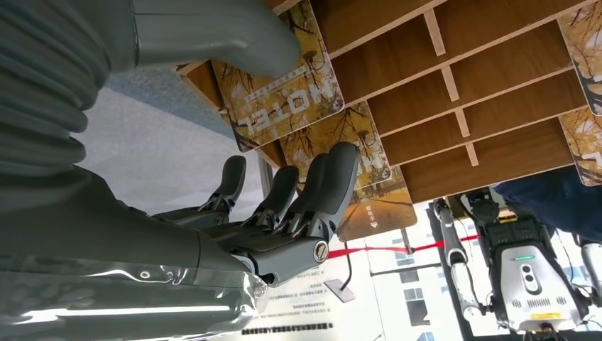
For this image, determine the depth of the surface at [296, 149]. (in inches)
The distance from the camera to the surface at [296, 149] is 5.8 inches.
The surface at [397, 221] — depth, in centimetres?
The surface at [397, 221] sits 16.3 centimetres from the camera.
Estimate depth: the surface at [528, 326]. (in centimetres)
The surface at [528, 326] is at a depth of 133.5 centimetres.
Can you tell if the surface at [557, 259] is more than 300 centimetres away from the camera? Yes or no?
no
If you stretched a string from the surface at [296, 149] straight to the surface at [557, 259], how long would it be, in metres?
The straight-line distance between the surface at [296, 149] and the surface at [557, 259] is 1.767 metres.
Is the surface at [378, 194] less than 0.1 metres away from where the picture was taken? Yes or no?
no
